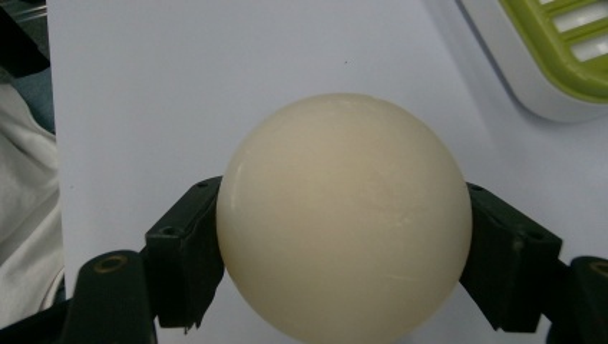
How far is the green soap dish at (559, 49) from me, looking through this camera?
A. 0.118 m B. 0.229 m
A
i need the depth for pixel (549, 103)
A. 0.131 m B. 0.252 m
A
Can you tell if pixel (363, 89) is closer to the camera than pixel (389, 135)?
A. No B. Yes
A
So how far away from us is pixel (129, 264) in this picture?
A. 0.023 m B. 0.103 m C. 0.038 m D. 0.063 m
D
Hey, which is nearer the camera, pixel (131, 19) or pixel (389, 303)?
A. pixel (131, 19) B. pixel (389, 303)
B
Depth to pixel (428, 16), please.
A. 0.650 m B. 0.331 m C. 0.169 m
C
